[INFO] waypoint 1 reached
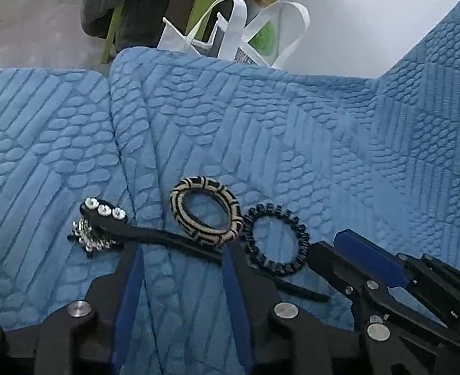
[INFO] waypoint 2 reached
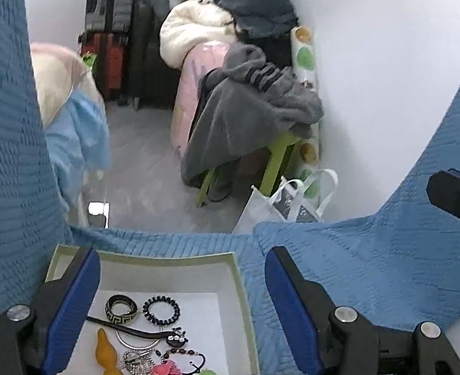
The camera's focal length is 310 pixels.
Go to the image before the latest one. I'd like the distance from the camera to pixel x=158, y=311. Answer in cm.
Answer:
15.7cm
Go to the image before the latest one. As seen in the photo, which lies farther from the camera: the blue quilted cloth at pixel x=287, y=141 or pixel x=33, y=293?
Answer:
the blue quilted cloth at pixel x=287, y=141
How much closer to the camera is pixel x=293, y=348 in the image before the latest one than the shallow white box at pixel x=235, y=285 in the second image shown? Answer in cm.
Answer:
34.4cm
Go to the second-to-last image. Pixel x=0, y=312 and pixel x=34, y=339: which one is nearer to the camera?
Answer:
pixel x=34, y=339
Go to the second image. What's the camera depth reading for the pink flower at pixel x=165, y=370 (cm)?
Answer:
35.7cm
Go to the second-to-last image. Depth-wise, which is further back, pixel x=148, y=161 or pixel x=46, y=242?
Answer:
pixel x=148, y=161
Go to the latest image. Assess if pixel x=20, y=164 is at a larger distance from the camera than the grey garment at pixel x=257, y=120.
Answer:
no
